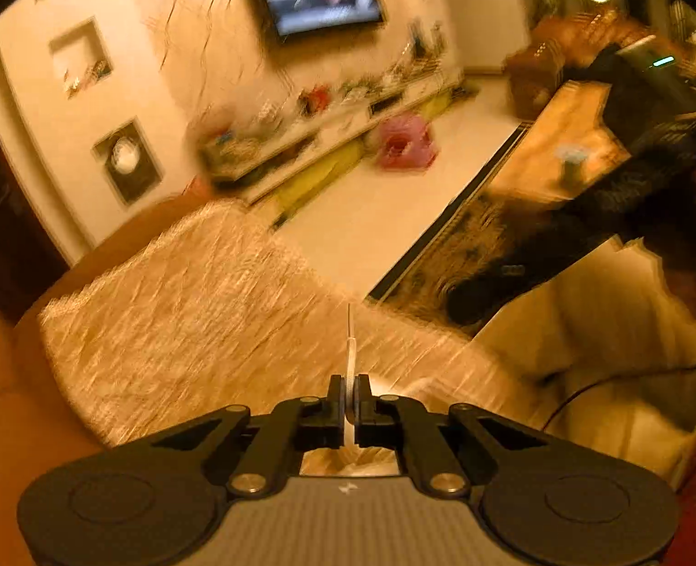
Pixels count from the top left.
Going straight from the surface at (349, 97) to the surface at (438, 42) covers one hundred sixty-six centimetres.
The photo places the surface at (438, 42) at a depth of two hundred seventy-two centimetres.
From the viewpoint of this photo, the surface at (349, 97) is two hundred two centimetres away.
